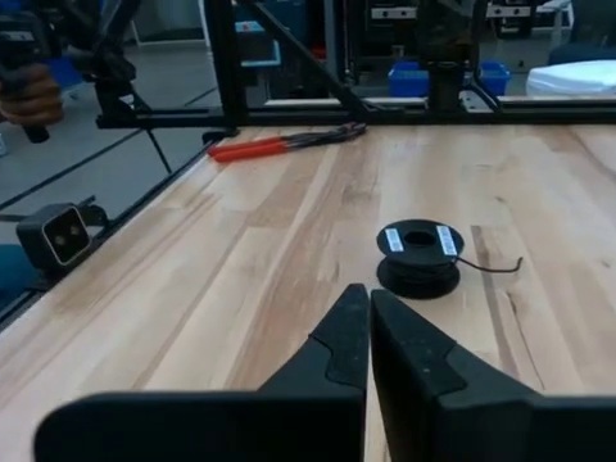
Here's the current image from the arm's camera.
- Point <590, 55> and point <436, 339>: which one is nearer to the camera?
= point <436, 339>
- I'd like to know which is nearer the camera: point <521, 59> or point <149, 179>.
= point <149, 179>
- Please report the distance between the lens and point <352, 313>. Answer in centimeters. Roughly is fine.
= 9
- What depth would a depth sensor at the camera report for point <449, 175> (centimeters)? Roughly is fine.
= 50
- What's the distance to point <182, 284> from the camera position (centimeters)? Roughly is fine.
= 36
